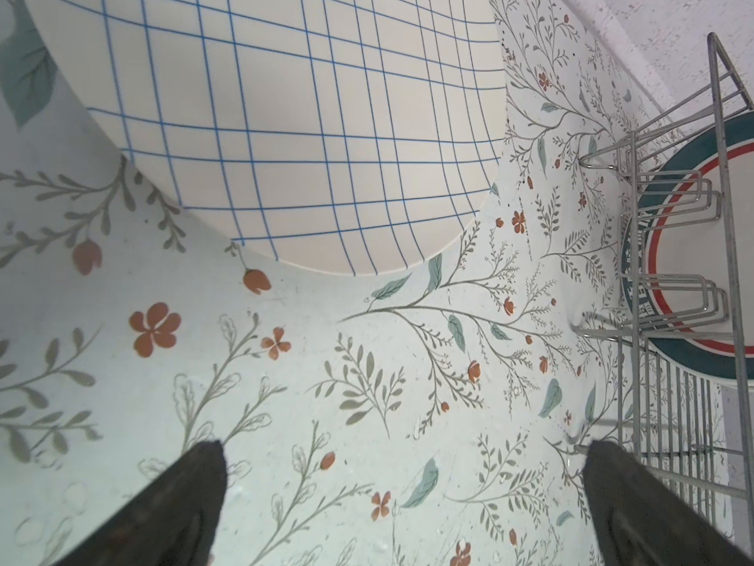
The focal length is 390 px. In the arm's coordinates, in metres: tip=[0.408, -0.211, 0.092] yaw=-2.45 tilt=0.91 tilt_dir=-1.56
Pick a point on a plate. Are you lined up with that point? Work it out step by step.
Plate: at (271, 40)
Where the gripper would land if it went straight down: (281, 404)
Error right in the image ≈ -0.017 m
Error up in the image ≈ 0.146 m
Image right, in the arm's axes = (cos(yaw), sin(yaw)) = (cos(-2.45), sin(-2.45)) = (-0.770, -0.638)
Image up, in the arm's axes = (-sin(yaw), cos(yaw)) = (0.638, -0.770)
Move = error right · image right + error up · image up = -0.017 · (-0.770, -0.638) + 0.146 · (0.638, -0.770) = (0.106, -0.102) m
Target = tip + move = (0.408, -0.211) + (0.106, -0.102) = (0.514, -0.313) m
Distance to move = √(0.106² + (-0.102)²) = 0.147 m
Lined up (within 0.02 m)? 0.147 ≥ 0.02, so no
